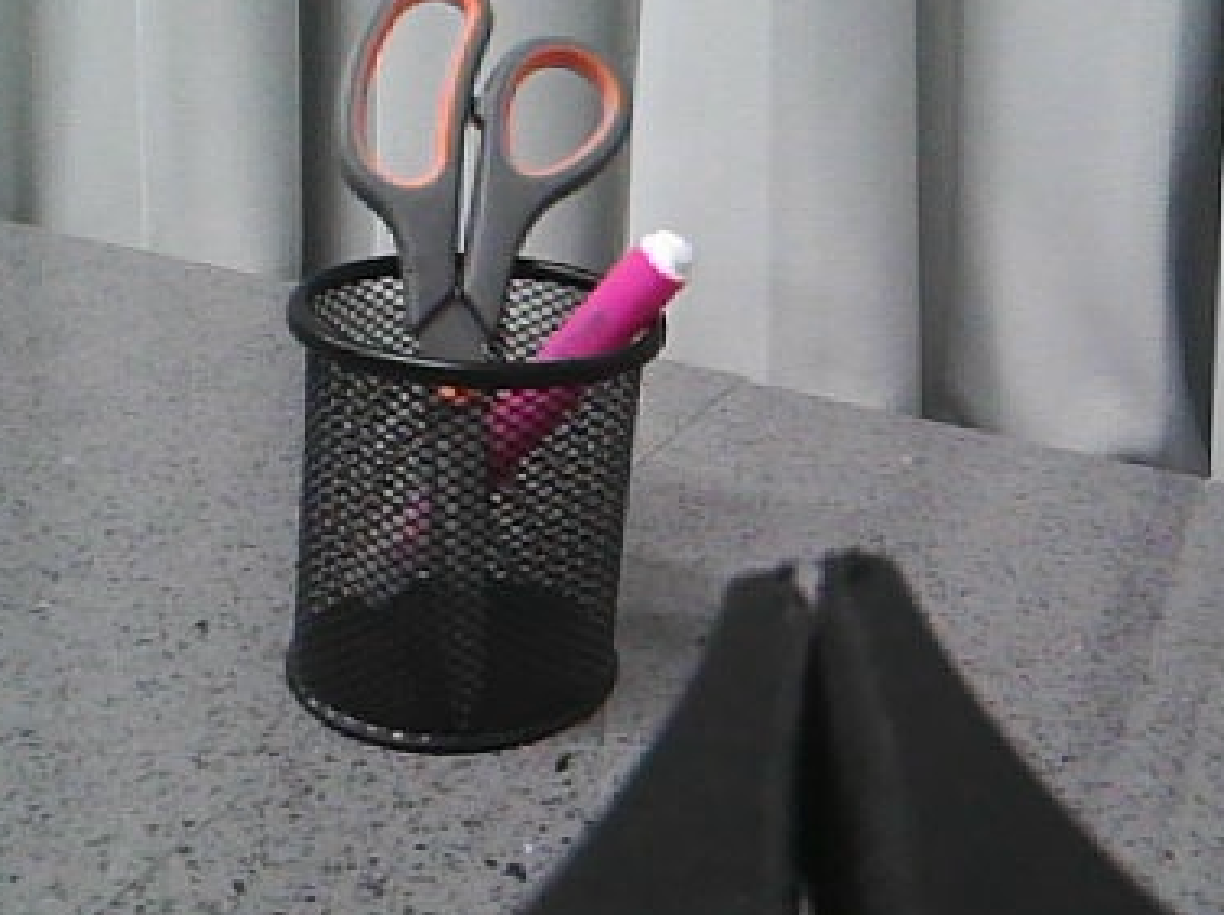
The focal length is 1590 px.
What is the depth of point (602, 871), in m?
0.07
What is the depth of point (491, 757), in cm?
37.3
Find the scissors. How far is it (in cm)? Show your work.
Position in the image: (452, 309)
Endpoints: (344, 102), (535, 219)
Span in the image = sqrt((535 - 344)**2 + (219 - 102)**2) = 224 px
True span ~ 5.9 cm
Distance = focal length * true span / span in the image = 1590 * 5.9 / 224 = 41.9 cm
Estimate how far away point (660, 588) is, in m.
0.47
